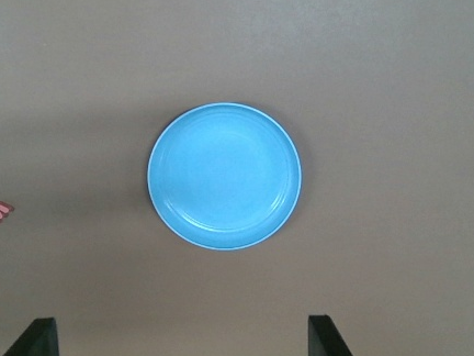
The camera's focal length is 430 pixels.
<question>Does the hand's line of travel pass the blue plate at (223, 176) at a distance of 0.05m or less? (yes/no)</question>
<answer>yes</answer>
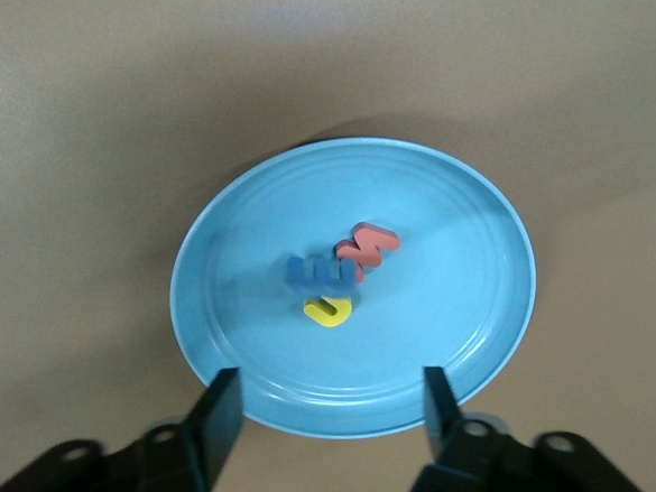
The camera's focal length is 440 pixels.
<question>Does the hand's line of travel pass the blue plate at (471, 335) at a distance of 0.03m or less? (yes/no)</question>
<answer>no</answer>
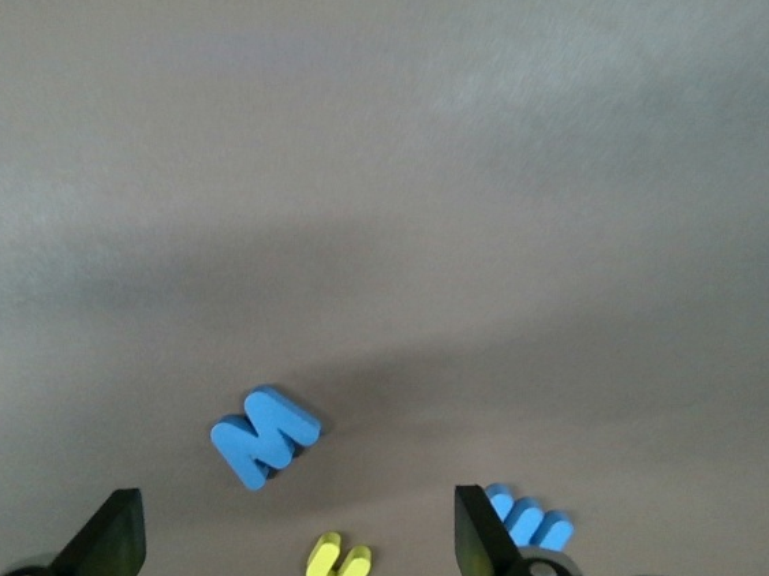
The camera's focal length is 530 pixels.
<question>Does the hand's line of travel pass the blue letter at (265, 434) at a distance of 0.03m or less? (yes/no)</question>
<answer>yes</answer>
